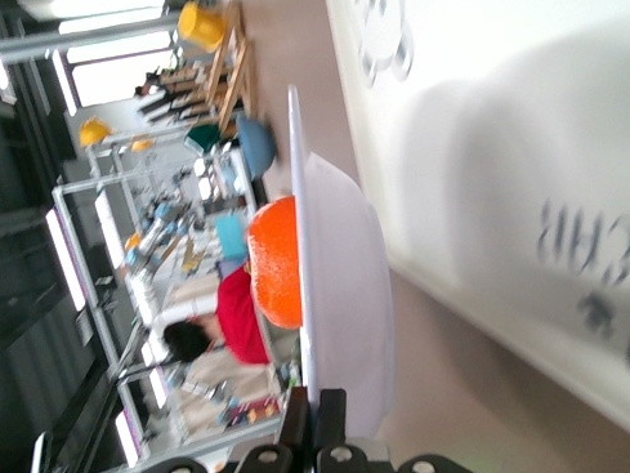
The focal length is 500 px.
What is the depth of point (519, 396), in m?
0.31
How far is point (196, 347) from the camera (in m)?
2.13
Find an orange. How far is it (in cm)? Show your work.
Location: (272, 232)
Opposite edges: (270, 204), (278, 325)
Span in pixels = √((278 − 270)² + (325 − 204)²) = 121 px
Actual span ≈ 5.4 cm
Distance = focal length × actual span / span in pixels = 500 × 5.4 / 121 = 22.3 cm
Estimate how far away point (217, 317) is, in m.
2.07
